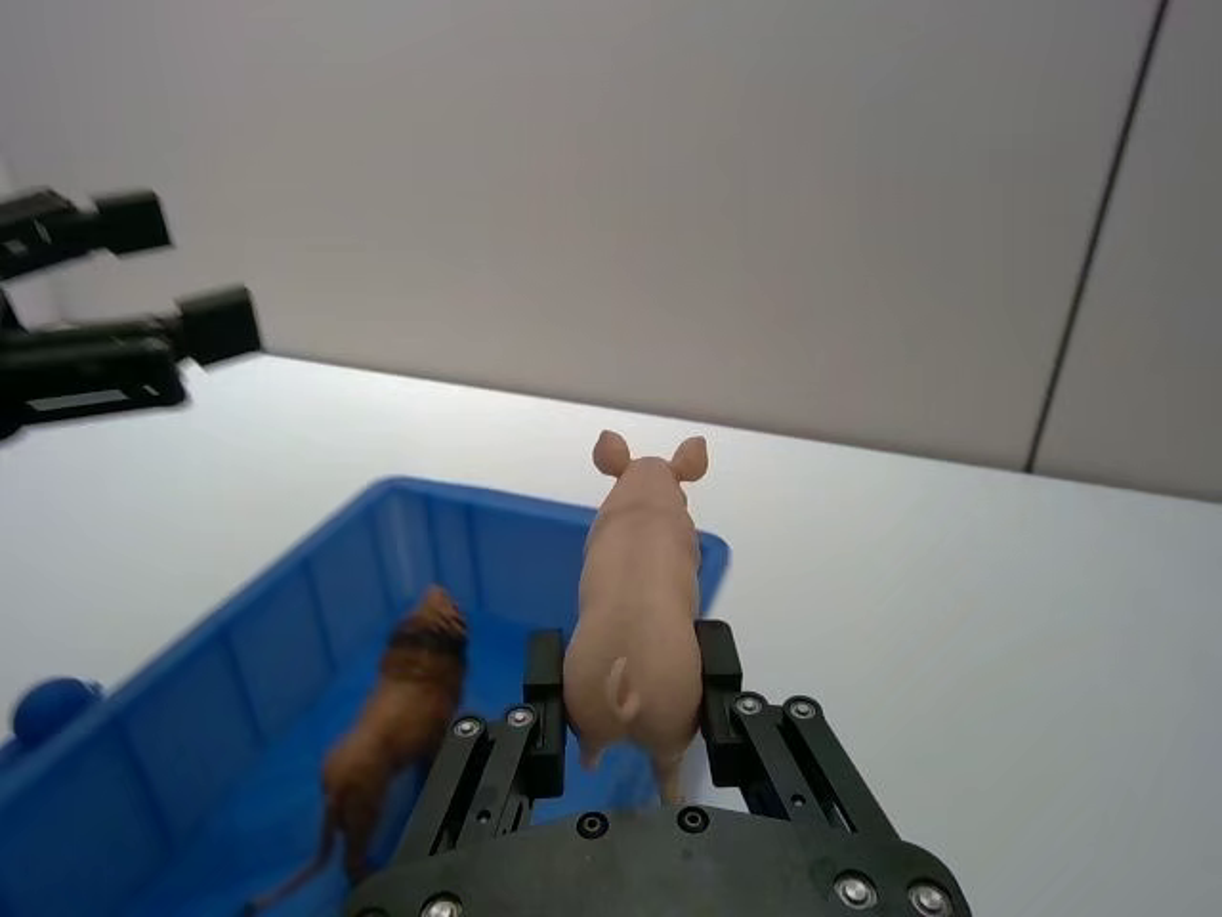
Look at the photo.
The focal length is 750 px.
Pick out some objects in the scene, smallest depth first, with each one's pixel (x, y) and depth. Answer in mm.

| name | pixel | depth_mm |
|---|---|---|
| brown lion figurine | [403, 721] | 268 |
| blue plastic bin | [191, 789] | 281 |
| blue round object | [50, 705] | 301 |

